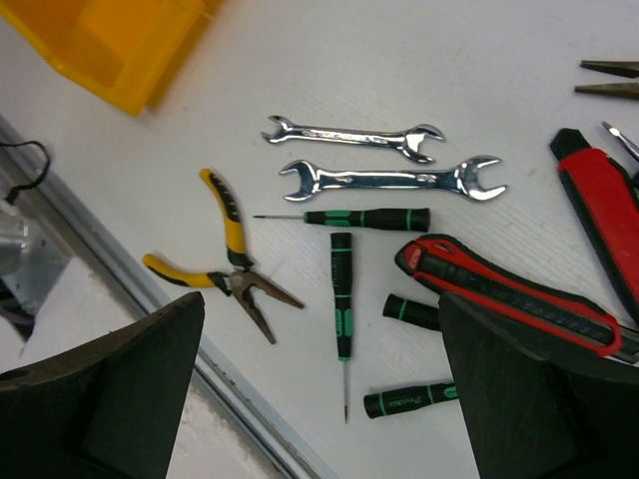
To bring the green screwdriver near (x=384, y=219) within the gripper's grasp, should the gripper travel toward the camera image's right side? yes
After turning the printed photo 180 degrees, which side of the yellow pliers near (x=236, y=284) is the green screwdriver near (x=384, y=219) on, left or right? left
If this image were mirrored left-to-right, would the red utility knife near (x=435, y=259) then be to the left or right of the yellow pliers near (x=236, y=284)? left
If the camera were level and pointing due north, would the red utility knife near (x=435, y=259) be toward the west or east? east
